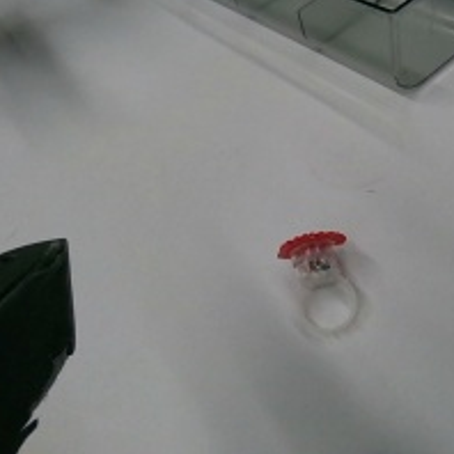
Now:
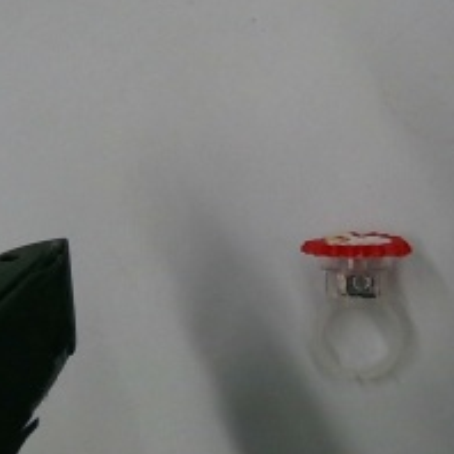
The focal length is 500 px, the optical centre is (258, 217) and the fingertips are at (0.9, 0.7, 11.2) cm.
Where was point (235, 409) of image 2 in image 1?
[253, 382]
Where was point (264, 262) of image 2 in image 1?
[253, 277]
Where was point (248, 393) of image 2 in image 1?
[259, 366]
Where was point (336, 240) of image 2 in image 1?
[297, 237]
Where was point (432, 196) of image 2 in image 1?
[354, 215]
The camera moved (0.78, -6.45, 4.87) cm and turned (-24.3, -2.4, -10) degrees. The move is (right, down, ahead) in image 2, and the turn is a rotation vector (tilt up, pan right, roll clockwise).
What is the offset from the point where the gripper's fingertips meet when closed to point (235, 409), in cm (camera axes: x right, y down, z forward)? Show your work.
Same point in image 1: (253, 382)
Lens distortion: small
Corrected for the turn = (253, 382) rotated by (24.3, 2.4, 10) degrees = (265, 164)
Disparity in y = 164 − 409 = -245 px
Pixels from centre = 164 − 217 = -53 px
Depth = (focal length × move down − pixels from centre × move ahead) / disparity = (500 × (-6.45) − (-53) × 4.87) / (-245) = (-3225 − (-258.11)) / (-245) = -2966.89 / (-245) = 12.1 cm
Right of the camera = (x − centre x) × depth / focal length = (235 − 258) × 12.1 / 500 = -0.6 cm
Down from the camera = (y − centre y) × depth / focal length = (409 − 217) × 12.1 / 500 = 4.6 cm
From the fingertips = (right, down, depth) − fingertips = (-0.6, 4.6, 12.1) − (0.9, 0.7, 11.2) = (-1.5, 3.9, 0.9) cm
Between the fingers? no
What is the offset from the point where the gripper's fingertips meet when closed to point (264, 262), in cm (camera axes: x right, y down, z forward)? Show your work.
Same point in image 1: (253, 277)
Lens distortion: small
Corrected for the turn = (253, 277) rotated by (24.3, 2.4, 10) degrees = (283, 61)
Disparity in y = 61 − 262 = -201 px
Pixels from centre = 61 − 217 = -156 px
Depth = (focal length × move down − pixels from centre × move ahead) / disparity = (500 × (-6.45) − (-156) × 4.87) / (-201) = (-3225 − (-759.72)) / (-201) = -2465.28 / (-201) = 12.3 cm
Right of the camera = (x − centre x) × depth / focal length = (264 − 258) × 12.3 / 500 = 0.1 cm
Down from the camera = (y − centre y) × depth / focal length = (262 − 217) × 12.3 / 500 = 1.1 cm
From the fingertips = (right, down, depth) − fingertips = (0.1, 1.1, 12.3) − (0.9, 0.7, 11.2) = (-0.8, 0.4, 1.1) cm
Between the fingers? maybe
